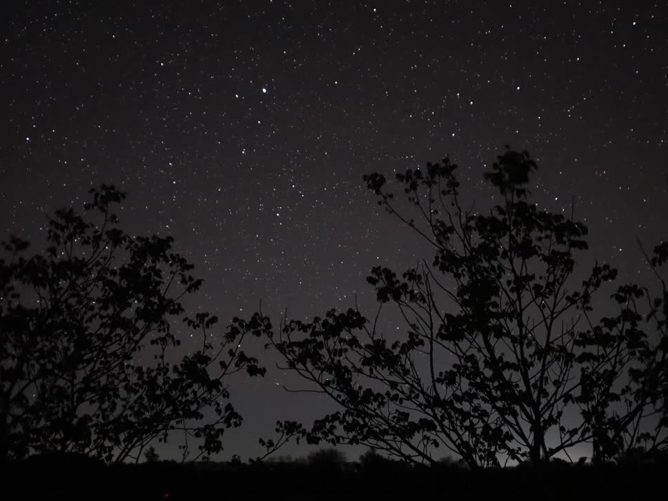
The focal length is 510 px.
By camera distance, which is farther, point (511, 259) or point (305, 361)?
point (305, 361)

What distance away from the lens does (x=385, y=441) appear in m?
7.95

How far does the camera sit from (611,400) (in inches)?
274

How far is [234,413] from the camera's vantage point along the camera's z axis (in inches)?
389

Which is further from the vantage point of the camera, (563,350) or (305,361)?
(305,361)

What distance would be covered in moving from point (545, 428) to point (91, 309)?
24.2ft

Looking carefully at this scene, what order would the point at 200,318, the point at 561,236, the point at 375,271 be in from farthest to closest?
the point at 200,318
the point at 375,271
the point at 561,236

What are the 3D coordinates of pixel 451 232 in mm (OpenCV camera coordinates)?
(1797, -271, 7782)

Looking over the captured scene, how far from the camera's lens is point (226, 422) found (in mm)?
9857

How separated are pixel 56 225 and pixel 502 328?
7525 mm

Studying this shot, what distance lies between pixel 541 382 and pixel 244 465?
548cm

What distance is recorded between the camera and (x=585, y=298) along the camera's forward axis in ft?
24.7

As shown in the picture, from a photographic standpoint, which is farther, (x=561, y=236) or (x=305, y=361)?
(x=305, y=361)

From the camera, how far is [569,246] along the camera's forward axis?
7213 mm

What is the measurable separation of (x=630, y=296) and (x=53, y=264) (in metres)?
8.98

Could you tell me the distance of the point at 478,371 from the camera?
7.43 metres

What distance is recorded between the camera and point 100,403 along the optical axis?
29.3ft

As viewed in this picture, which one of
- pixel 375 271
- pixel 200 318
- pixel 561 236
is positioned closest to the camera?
pixel 561 236

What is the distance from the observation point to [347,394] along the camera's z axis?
8319 mm

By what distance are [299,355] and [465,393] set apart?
9.10 feet

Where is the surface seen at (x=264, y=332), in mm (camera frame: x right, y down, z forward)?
(-1237, 1469, 9301)

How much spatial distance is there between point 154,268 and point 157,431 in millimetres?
2864

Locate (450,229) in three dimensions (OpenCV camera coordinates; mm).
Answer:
(1788, -314, 7791)
